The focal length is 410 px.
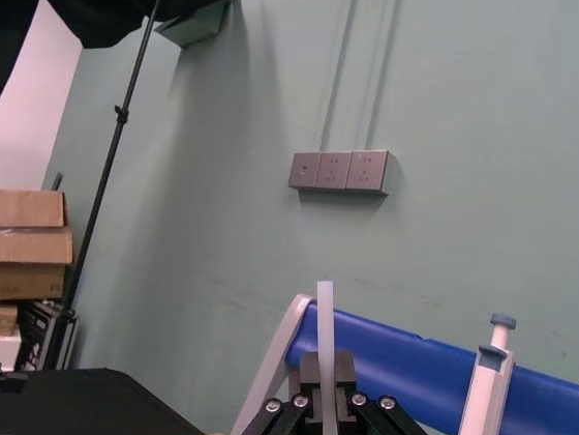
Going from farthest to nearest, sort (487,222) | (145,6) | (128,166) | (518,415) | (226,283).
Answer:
(128,166), (145,6), (226,283), (487,222), (518,415)

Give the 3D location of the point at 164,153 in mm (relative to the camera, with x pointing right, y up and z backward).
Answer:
(-469, 240, -1549)

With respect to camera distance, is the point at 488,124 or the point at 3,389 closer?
the point at 3,389

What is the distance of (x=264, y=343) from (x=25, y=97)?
7.567 ft

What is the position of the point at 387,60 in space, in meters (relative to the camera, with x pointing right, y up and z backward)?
(0.228, 0.365, -0.940)

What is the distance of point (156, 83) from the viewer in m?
1.74

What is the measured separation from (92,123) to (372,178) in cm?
185.3

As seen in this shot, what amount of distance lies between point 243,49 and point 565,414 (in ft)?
4.36

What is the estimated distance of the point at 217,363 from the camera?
1.09 metres

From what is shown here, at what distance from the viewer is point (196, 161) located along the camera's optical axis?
4.556ft

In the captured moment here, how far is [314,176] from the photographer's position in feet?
3.13

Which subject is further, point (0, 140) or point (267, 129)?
point (0, 140)

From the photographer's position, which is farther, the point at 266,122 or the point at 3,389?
the point at 266,122

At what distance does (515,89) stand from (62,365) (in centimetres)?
178.8

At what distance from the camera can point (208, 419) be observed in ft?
3.49

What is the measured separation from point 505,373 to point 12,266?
186.3 cm

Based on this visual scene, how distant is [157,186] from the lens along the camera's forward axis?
1528 millimetres

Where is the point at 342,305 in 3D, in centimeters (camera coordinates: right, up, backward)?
(11.4, -18.7, -86.9)

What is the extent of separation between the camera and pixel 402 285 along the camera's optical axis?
2.583 feet

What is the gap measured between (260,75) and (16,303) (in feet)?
4.62

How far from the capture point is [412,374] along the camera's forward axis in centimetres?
34.7

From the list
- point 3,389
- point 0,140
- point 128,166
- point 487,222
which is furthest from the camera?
point 0,140

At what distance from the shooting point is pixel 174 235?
1.38 metres
